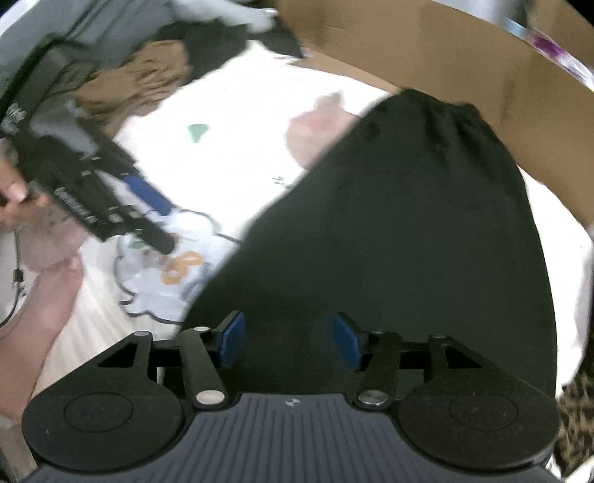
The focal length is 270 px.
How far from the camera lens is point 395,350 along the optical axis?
0.076 meters

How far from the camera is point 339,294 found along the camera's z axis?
228 mm

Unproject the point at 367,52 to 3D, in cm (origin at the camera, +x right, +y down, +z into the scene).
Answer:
(17.0, -45.3, 48.5)

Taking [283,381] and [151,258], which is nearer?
[283,381]

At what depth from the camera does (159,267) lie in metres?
0.264

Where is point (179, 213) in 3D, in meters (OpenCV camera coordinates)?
(-0.131, -0.047, 0.299)

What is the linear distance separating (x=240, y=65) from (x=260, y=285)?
0.476 metres

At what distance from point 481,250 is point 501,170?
13.4 cm

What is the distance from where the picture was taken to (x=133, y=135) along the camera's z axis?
15.61 inches

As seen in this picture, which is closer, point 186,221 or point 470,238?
point 470,238

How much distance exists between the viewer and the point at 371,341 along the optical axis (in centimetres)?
8.9

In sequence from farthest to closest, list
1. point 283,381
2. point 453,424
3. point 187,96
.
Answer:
point 187,96 > point 283,381 > point 453,424

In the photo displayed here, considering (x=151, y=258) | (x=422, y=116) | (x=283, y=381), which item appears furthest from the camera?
(x=422, y=116)

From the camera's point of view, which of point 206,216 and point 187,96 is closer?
point 206,216

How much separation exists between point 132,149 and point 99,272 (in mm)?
226

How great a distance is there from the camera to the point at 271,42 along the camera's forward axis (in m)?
0.515

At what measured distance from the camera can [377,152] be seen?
304mm

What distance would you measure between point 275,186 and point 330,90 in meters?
0.261

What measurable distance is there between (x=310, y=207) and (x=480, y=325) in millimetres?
203

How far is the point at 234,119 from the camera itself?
1.283 feet

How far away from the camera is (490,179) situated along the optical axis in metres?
0.275

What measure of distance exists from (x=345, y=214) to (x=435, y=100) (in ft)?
0.944

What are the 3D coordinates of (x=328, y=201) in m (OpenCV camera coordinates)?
(0.037, -0.053, 0.276)
